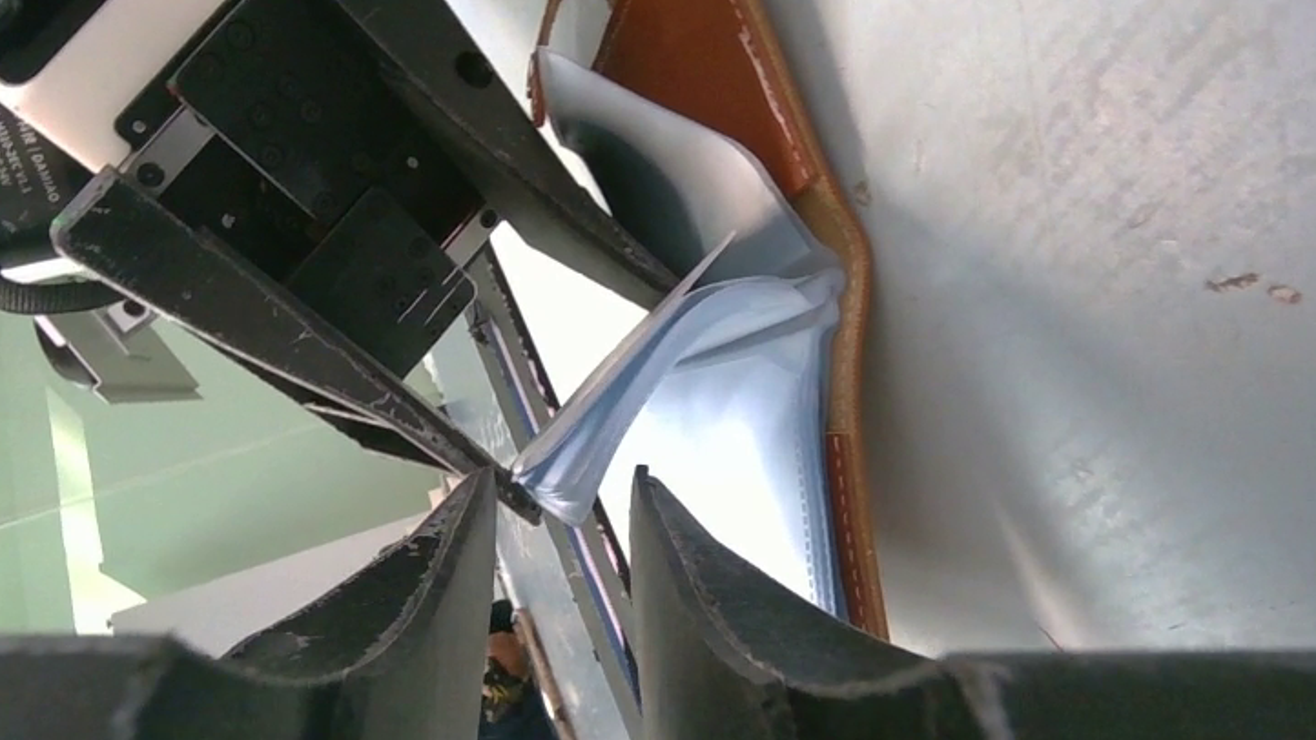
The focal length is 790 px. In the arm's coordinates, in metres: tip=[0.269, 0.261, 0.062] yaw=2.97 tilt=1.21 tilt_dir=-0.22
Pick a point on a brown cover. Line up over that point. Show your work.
Brown cover: pixel (689, 46)
Spot straight below the gripper: (768, 421)
Gap right in the image ~ -0.054 m
Gap up in the image ~ 0.054 m
Image right, in the arm's axes = (cos(yaw), sin(yaw)) = (cos(2.97), sin(2.97)) = (-0.985, 0.171)
Image up, in the arm's axes = (-sin(yaw), cos(yaw)) = (-0.171, -0.985)
Move = gap right * image right + gap up * image up = -0.054 * (-0.985, 0.171) + 0.054 * (-0.171, -0.985) = (0.044, -0.062) m
Target = tip + move = (0.269, 0.261) + (0.044, -0.062) = (0.313, 0.199) m
Distance to move = sqrt(0.044**2 + (-0.062)**2) = 0.076 m
Lined up before the move (within 0.02 m)? 0.076 >= 0.02, so no
